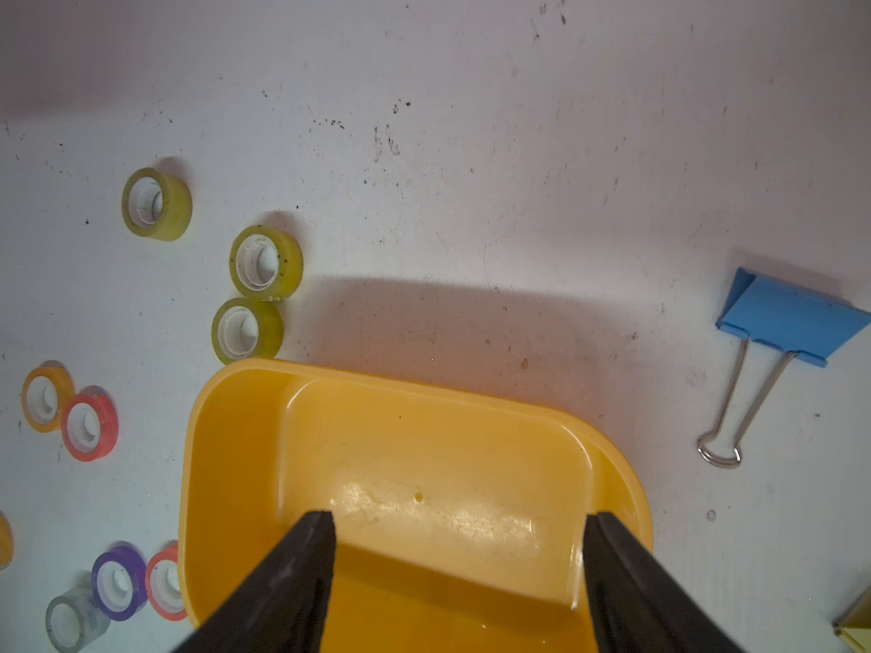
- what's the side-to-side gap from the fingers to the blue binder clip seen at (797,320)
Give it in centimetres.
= right: 16.2
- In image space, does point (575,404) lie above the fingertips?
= yes
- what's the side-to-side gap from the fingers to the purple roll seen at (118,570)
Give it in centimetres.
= left: 29.6
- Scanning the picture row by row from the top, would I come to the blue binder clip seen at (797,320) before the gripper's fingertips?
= yes
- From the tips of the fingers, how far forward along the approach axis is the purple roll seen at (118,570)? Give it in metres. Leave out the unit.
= 0.124
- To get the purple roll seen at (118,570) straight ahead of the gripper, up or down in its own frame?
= down
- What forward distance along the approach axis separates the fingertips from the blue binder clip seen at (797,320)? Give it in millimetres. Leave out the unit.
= 103
